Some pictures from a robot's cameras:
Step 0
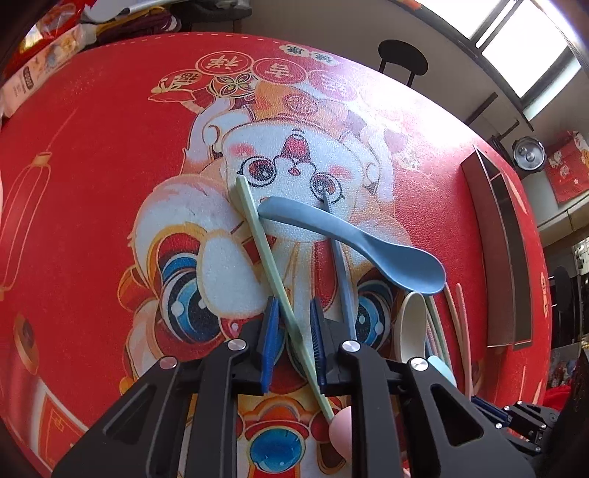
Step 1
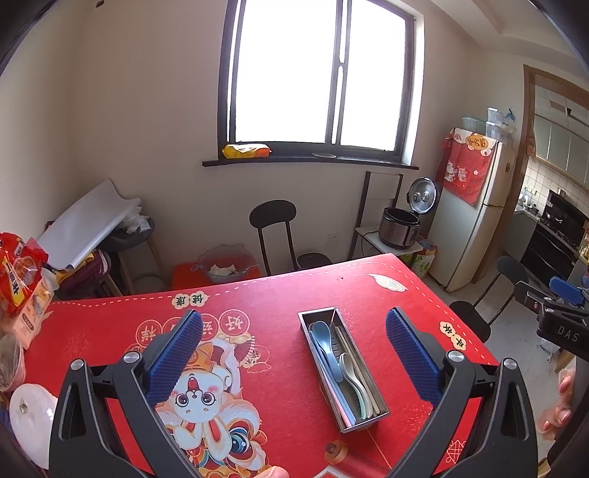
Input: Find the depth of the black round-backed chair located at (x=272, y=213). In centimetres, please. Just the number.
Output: 106.9
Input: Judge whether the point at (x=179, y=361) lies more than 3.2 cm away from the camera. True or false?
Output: true
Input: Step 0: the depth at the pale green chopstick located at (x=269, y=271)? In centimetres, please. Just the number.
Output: 13.8
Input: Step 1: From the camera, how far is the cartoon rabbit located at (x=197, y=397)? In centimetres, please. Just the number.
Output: 33.3
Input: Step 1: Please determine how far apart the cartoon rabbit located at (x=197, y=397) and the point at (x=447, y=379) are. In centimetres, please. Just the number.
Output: 43.7
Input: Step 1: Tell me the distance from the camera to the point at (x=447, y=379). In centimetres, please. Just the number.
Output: 5.7
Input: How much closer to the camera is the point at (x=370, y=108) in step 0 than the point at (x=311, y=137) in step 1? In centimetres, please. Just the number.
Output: 110.3
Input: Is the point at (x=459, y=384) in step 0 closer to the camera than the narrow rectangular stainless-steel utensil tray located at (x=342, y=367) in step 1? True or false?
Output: true
